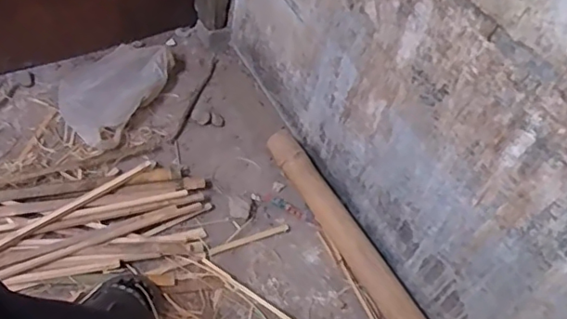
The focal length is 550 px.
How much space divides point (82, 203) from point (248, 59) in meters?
0.64

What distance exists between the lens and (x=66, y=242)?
1107 mm

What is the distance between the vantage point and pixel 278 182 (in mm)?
1327

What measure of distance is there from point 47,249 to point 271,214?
48.9cm

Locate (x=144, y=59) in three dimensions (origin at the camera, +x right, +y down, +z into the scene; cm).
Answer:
(-37.2, -26.4, 143.9)

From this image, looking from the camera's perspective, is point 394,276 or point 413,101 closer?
point 413,101

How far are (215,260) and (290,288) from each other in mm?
167

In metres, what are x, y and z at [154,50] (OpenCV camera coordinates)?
(-0.348, -0.292, 1.457)

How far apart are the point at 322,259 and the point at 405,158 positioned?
301 mm

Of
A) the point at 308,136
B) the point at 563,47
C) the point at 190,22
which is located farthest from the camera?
the point at 190,22

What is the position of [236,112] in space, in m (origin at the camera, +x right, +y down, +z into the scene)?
(-0.129, -0.126, 1.471)

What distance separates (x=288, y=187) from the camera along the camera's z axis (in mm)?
1315

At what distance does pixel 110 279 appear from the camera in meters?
1.07

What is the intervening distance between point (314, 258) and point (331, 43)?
1.492ft

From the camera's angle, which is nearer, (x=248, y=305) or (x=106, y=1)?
(x=248, y=305)

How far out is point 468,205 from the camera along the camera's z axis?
94.1 centimetres

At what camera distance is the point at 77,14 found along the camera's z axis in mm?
1428

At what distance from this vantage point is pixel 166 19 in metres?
1.56

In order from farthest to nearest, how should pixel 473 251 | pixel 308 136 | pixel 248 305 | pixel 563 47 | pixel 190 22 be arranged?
1. pixel 190 22
2. pixel 308 136
3. pixel 248 305
4. pixel 473 251
5. pixel 563 47

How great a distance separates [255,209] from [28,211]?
50.3 cm

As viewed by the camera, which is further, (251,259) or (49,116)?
(49,116)

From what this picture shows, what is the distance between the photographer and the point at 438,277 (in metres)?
1.09

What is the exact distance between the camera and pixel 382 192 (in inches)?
45.67
